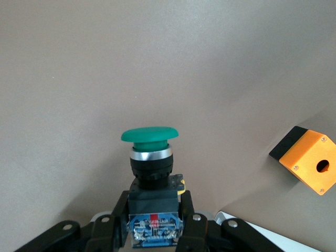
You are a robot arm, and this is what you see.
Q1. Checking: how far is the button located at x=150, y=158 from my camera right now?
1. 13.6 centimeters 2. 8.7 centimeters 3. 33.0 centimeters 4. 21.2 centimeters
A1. 1

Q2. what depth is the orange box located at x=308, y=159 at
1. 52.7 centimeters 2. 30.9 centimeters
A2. 2

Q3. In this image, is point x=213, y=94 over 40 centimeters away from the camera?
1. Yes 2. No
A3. 2

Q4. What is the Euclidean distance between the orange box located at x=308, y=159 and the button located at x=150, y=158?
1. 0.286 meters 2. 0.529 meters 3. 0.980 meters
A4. 1

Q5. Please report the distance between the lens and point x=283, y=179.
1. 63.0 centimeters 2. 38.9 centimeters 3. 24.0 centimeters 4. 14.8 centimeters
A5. 2

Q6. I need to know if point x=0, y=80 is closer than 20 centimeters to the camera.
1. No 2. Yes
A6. 1

